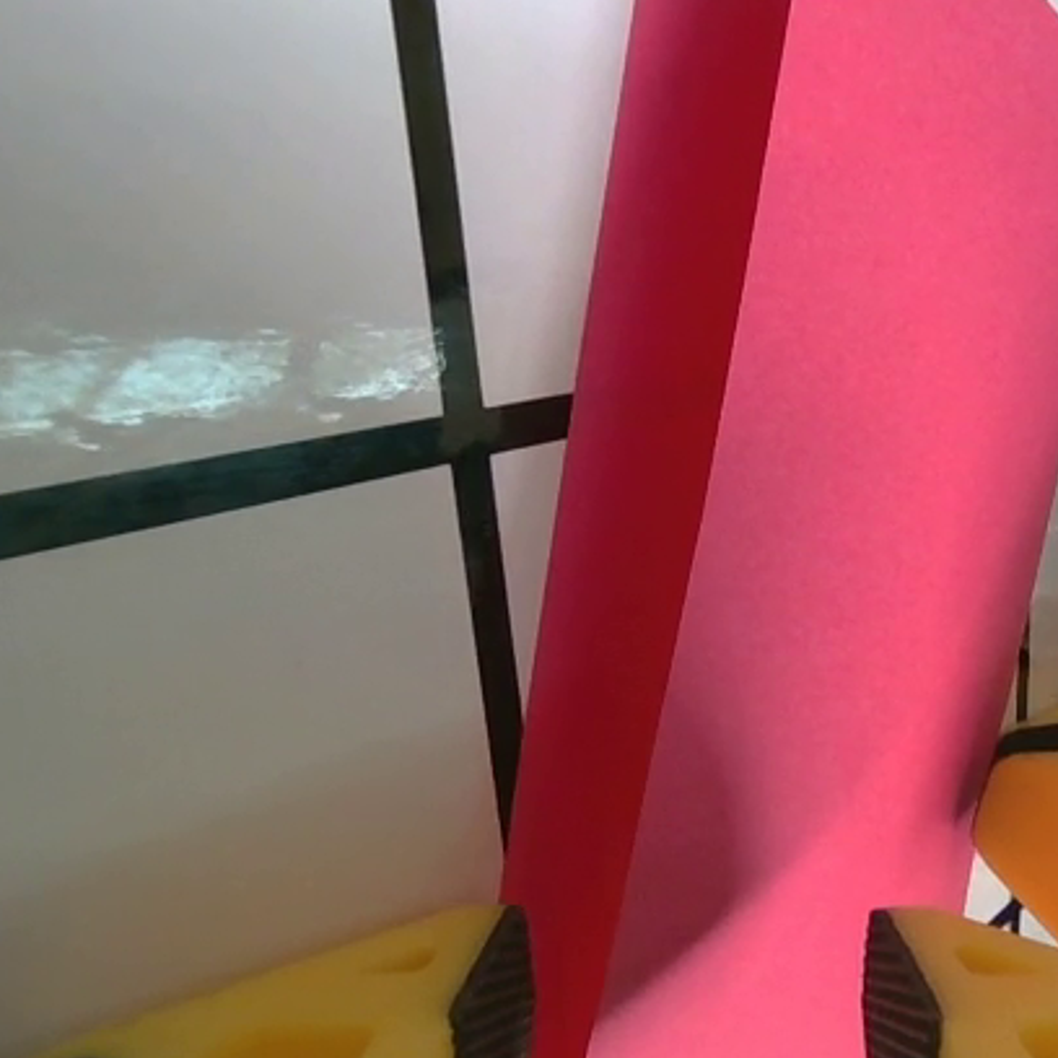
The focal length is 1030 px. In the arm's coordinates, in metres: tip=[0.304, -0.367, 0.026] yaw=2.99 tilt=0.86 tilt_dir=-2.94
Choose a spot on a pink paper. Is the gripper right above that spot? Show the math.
Pink paper: at (794, 675)
Where the gripper would land: (655, 931)
Gap right in the picture ~ 0.021 m
Gap up in the picture ~ 0.020 m
Picture right, in the arm's axes = (cos(yaw), sin(yaw)) = (cos(2.99), sin(2.99)) = (-0.989, 0.151)
Picture up, in the arm's axes = (-sin(yaw), cos(yaw)) = (-0.151, -0.989)
Move = gap right * picture right + gap up * picture up = 0.021 * (-0.989, 0.151) + 0.020 * (-0.151, -0.989) = (-0.024, -0.017) m
New position = tip + move = (0.304, -0.367) + (-0.024, -0.017) = (0.280, -0.384) m
Length of the move = sqrt((-0.024)**2 + (-0.017)**2) = 0.029 m
Lined up (within 0.02 m)? 0.029 >= 0.02, so no
